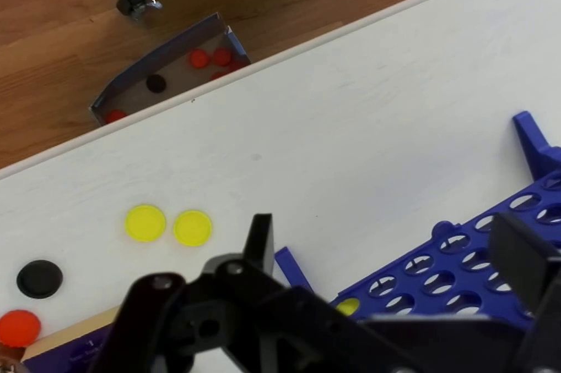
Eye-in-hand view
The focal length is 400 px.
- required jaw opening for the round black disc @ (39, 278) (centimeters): 3.5
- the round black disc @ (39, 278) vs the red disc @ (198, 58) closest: round black disc
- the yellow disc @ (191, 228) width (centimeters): 3.2
